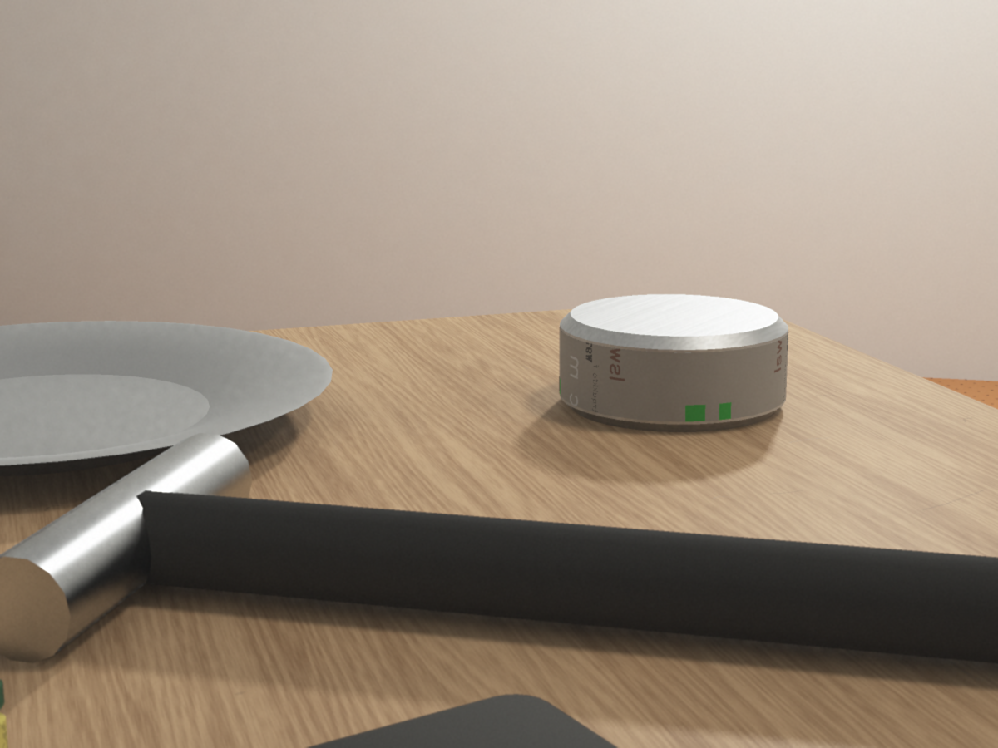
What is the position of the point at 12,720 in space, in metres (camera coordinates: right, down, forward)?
(-0.107, 0.076, 0.364)

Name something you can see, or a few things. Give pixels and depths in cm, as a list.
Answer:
- can [673,362]: 57.8 cm

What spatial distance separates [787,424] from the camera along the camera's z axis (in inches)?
23.56

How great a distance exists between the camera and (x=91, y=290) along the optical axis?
3953 millimetres

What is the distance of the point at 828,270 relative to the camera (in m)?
3.544

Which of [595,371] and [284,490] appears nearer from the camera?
[284,490]

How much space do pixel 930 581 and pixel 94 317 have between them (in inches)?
147.49

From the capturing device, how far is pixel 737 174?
354.0cm

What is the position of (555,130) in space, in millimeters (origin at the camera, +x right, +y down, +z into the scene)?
(124, -531, 3608)

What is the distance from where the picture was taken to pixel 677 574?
1.297ft

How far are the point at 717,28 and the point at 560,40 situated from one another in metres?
0.336

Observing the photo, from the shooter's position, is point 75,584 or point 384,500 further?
point 384,500

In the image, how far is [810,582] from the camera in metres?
0.388

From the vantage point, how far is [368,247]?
376.8 cm

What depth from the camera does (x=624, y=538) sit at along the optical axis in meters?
0.404

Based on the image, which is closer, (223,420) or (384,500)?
(384,500)

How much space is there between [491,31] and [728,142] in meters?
0.566

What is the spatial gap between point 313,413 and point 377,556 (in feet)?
0.683
